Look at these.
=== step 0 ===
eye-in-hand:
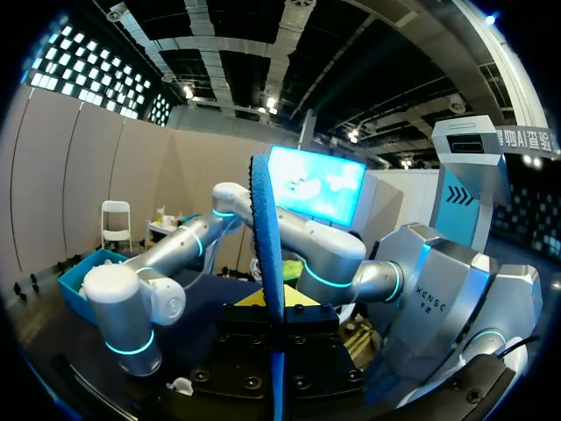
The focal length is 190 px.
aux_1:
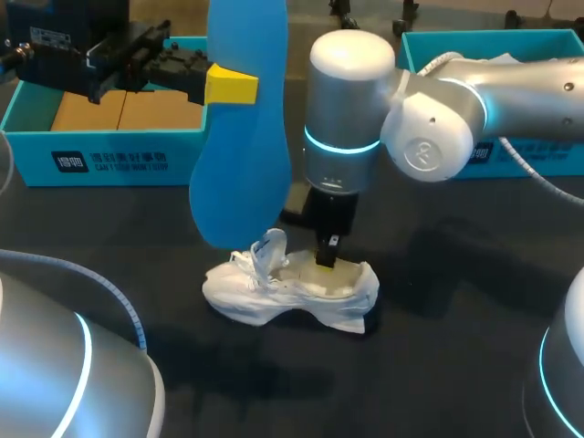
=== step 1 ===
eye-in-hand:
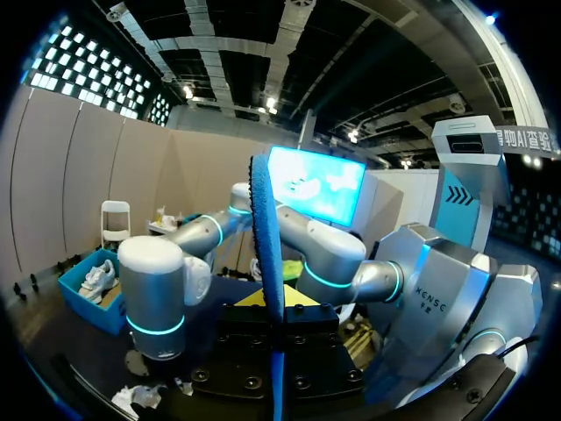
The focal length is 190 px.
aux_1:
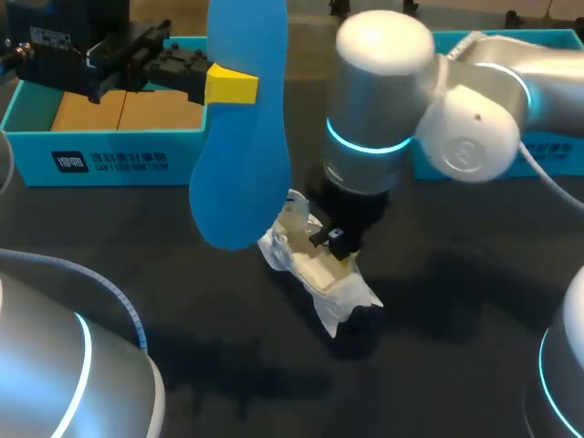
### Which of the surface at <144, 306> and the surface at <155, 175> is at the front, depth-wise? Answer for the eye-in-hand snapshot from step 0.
The surface at <144, 306>

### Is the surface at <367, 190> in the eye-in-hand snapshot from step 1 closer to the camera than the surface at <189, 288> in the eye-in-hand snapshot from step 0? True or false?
False

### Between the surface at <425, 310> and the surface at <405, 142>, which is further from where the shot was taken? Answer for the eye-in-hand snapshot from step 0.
The surface at <405, 142>

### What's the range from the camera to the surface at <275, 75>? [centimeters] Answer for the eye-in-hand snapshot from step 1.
Approx. 426.4cm

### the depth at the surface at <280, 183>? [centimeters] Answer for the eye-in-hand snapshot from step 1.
Approx. 202.3cm

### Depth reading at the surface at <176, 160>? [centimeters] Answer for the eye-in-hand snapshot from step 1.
Approx. 232.6cm

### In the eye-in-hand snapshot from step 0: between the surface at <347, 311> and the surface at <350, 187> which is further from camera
The surface at <350, 187>

